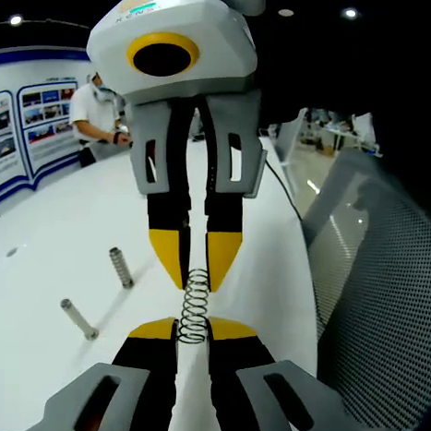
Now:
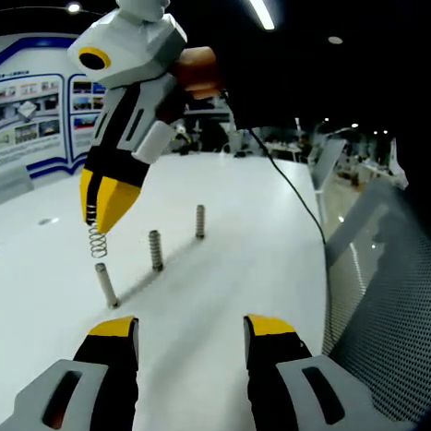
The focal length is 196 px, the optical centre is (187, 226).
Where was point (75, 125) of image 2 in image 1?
[30, 140]
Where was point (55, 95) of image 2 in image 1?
[6, 113]
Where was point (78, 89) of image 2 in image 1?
[28, 101]
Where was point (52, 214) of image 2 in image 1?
[19, 241]
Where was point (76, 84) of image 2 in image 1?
[25, 97]
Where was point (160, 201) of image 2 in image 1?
[122, 205]
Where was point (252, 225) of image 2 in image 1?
hidden
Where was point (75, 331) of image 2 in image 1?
[63, 369]
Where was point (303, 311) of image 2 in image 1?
[291, 302]
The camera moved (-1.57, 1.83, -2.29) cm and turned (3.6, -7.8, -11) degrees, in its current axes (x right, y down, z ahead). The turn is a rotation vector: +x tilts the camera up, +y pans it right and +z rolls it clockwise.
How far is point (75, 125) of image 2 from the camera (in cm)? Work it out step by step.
Same point in image 1: (30, 140)
Lens distortion: too large to triangulate
Depth by eye ≈ 176.5 cm
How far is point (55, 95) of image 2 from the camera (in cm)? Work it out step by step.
Same point in image 1: (6, 113)
Lens distortion: too large to triangulate
Depth by eye ≈ 139.9 cm
